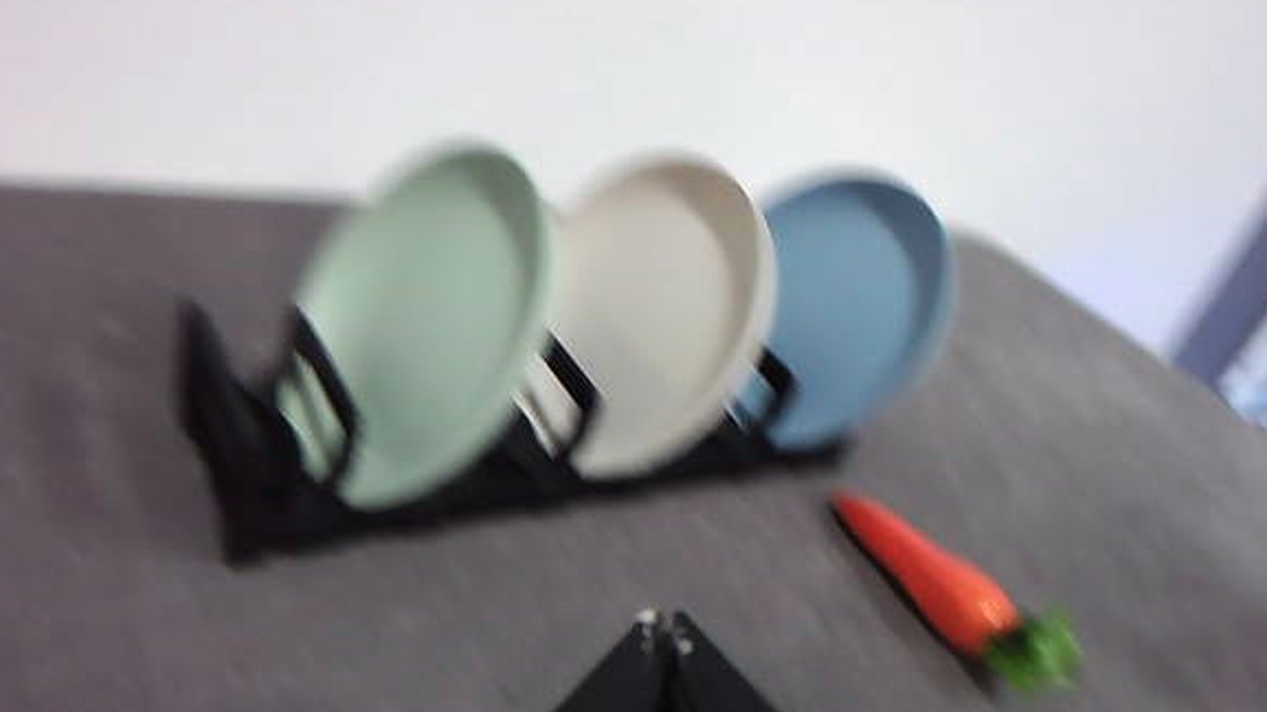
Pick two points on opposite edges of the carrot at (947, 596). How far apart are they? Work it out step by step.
Real size ≈ 4.1 cm
Edges: (930, 625), (967, 563)
Apparent size = √((967 − 930)² + (625 − 563)²) = 72 px
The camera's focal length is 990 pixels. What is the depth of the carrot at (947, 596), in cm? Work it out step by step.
Depth = focal length × real size / apparent size = 990 × 4.1 / 72 = 56.4 cm
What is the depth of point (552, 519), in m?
0.548
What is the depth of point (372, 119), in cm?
79.6
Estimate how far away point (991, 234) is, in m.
1.292
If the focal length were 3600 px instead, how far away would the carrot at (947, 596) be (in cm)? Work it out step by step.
Depth = focal length × real size / apparent size = 3600 × 4.1 / 72 = 205.0 cm
